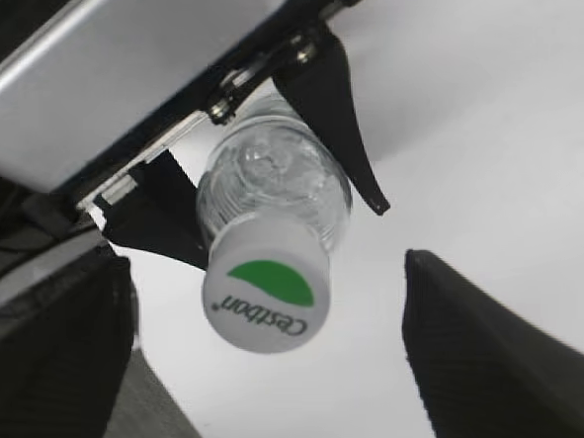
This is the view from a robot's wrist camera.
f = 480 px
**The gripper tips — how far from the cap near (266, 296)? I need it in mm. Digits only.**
12

